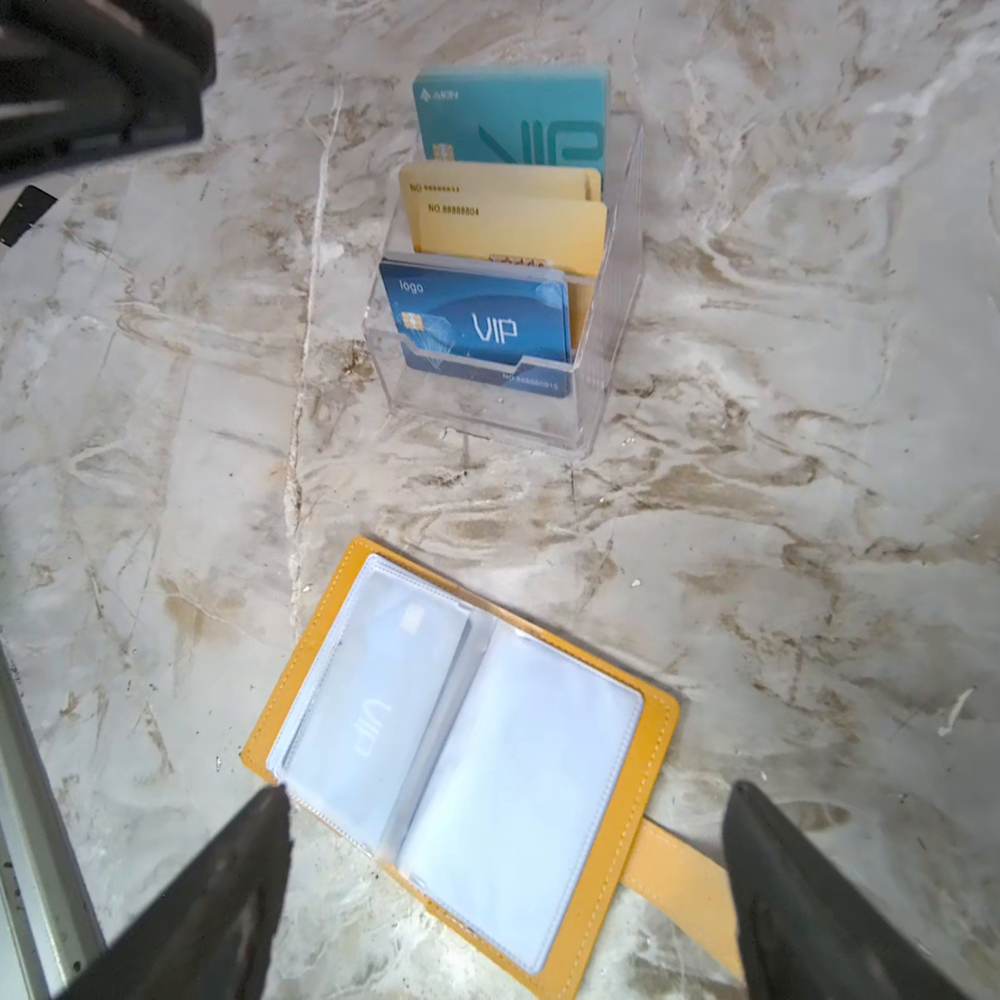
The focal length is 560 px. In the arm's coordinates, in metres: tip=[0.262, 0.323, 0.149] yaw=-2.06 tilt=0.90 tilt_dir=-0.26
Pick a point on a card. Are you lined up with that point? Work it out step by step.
Card: at (376, 702)
Spot straight below the gripper: (598, 777)
Error right in the image: about -0.088 m
Error up in the image: about 0.027 m
Image right, in the arm's axes = (cos(yaw), sin(yaw)) = (cos(-2.06), sin(-2.06)) = (-0.470, -0.883)
Image up, in the arm's axes = (-sin(yaw), cos(yaw)) = (0.883, -0.470)
Move = error right * image right + error up * image up = -0.088 * (-0.470, -0.883) + 0.027 * (0.883, -0.470) = (0.065, 0.065) m
Goal = tip + move = (0.262, 0.323) + (0.065, 0.065) = (0.327, 0.388) m
Length of the move = sqrt(0.065^2 + 0.065^2) = 0.092 m
Lined up (within 0.02 m)? 0.092 >= 0.02, so no
